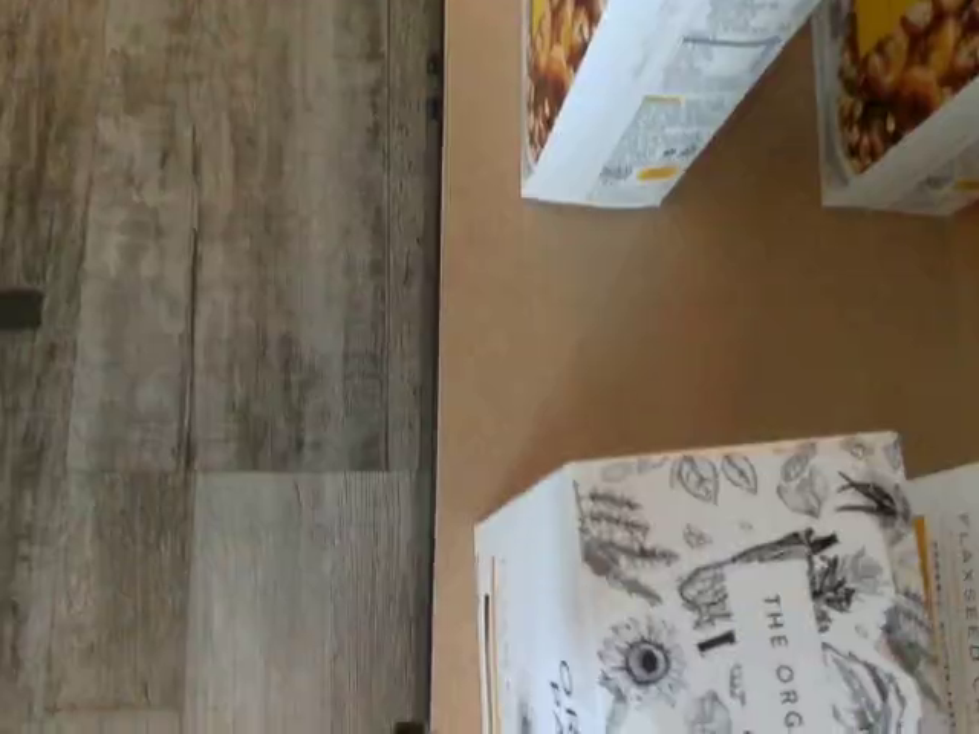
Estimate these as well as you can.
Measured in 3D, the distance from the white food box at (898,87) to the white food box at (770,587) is 0.240 m.
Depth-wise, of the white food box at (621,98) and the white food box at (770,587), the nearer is the white food box at (770,587).
